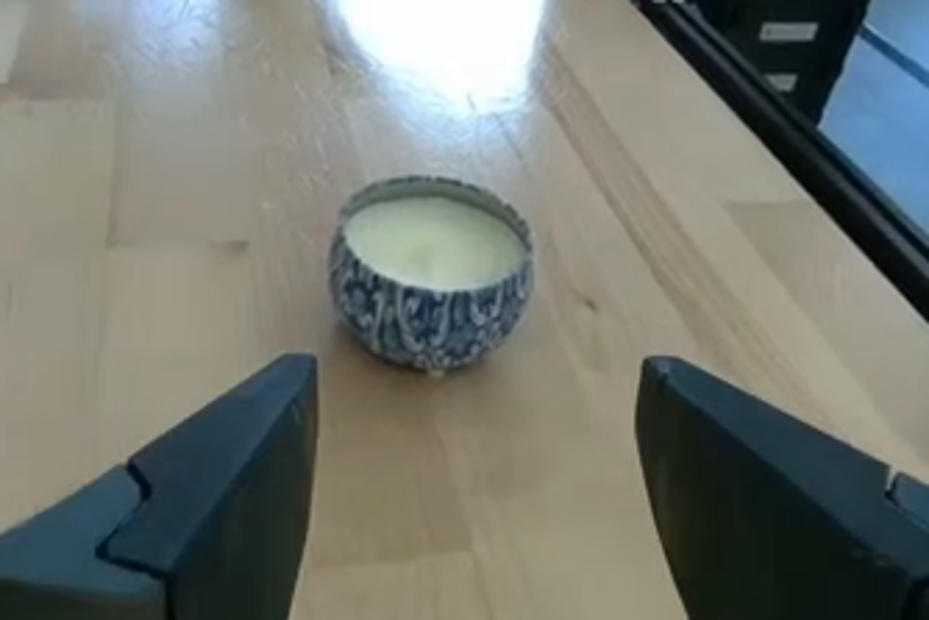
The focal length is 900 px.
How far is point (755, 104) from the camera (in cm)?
43.2
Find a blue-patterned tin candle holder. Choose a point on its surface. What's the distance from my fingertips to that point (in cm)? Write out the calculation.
Where the fingertips would meet: pixel (475, 395), depth ≈ 11.0 cm
Blue-patterned tin candle holder: pixel (429, 257), depth ≈ 27.1 cm
Forward = object depth - fingertip depth = 27.1 - 11.0 = 16.1 cm
Right of the fingertips ≈ 0.1 cm
Down from the fingertips ≈ -1.3 cm
Straight-line distance = sqrt(forward^2 + right^2 + down^2) = sqrt(16.1^2 + 0.1^2 + (-1.3)^2) = 16.2 cm
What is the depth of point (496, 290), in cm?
25.4
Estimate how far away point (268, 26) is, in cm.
45.0
